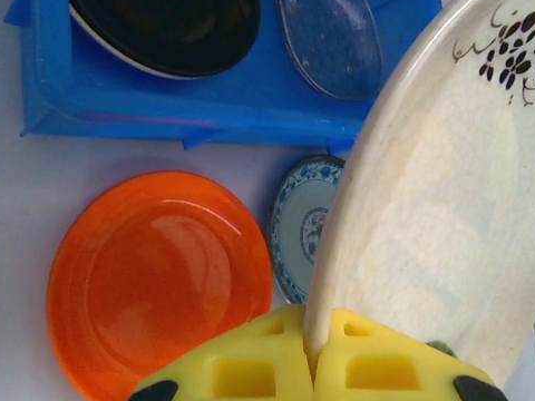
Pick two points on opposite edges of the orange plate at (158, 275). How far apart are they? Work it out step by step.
Real size: about 14.5 cm
Edge pixels: (50, 341), (247, 210)
Size in the image = sqrt((247 - 50)^2 + (341 - 210)^2) = 237 px
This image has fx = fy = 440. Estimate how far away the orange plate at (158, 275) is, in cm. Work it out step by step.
Distance from the camera = focal length * real size / size in the image = 440 * 14.5 / 237 = 26.9 cm
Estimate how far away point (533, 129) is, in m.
0.156
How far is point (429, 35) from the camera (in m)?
0.076
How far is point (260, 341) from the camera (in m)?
0.075
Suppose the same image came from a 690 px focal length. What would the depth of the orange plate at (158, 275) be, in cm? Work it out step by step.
Distance from the camera = focal length * real size / size in the image = 690 * 14.5 / 237 = 42.2 cm
